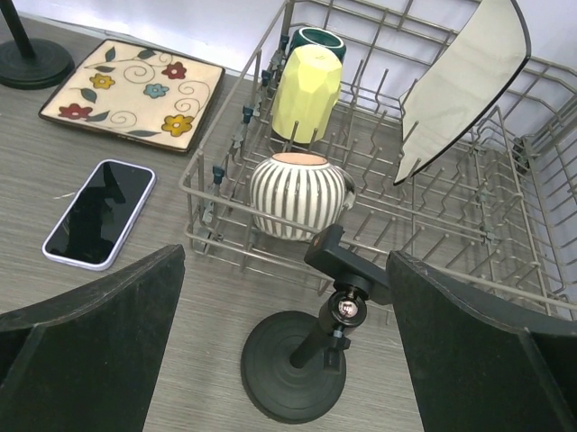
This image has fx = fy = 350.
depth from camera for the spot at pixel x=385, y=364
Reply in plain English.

Its depth is about 15.5 in.

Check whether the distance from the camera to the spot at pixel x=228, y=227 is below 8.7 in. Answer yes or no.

No.

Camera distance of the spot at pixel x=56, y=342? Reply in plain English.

The depth is 2.7 in.

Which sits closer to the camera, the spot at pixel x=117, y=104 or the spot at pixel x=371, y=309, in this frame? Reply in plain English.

It's the spot at pixel x=371, y=309.

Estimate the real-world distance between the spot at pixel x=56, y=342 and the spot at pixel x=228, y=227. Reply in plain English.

About 15.2 in.

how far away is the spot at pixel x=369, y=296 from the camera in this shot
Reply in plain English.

Around 9.4 in.

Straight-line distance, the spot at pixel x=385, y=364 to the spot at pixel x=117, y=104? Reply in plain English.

About 20.0 in, straight-line.

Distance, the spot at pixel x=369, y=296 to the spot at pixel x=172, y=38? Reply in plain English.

I'd say 24.8 in.

